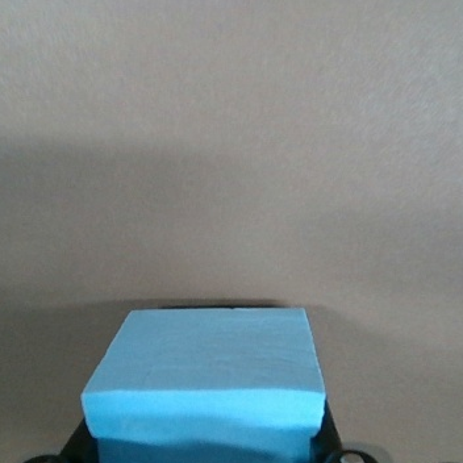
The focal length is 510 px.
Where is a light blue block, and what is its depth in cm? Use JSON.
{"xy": [203, 400], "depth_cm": 12.4}
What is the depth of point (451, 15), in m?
0.174
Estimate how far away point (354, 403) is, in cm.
19.9
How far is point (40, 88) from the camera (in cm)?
18.0
